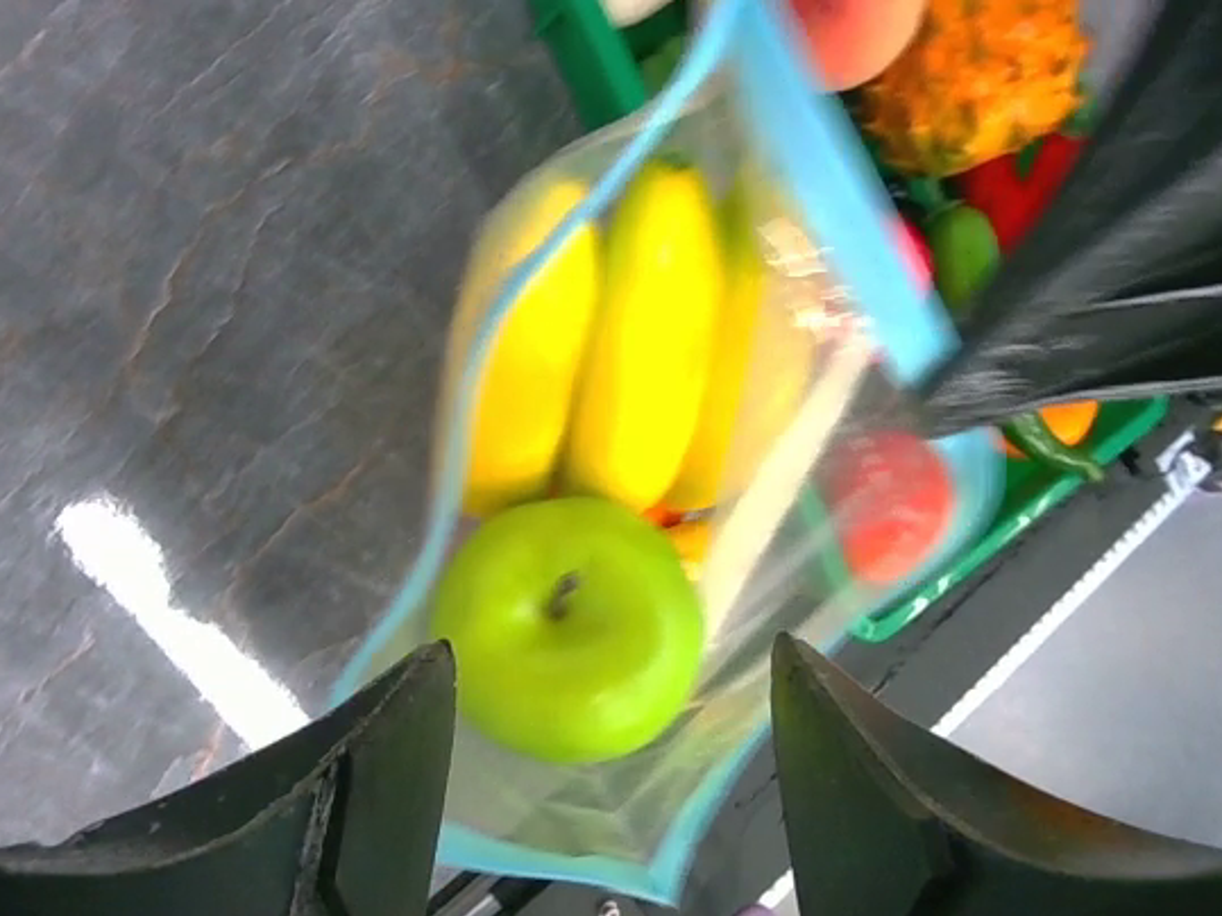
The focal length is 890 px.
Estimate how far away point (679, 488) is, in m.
0.27
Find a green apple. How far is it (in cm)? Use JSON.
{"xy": [567, 626], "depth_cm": 24.3}
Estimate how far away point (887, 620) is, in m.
0.43
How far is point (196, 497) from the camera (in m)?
0.35
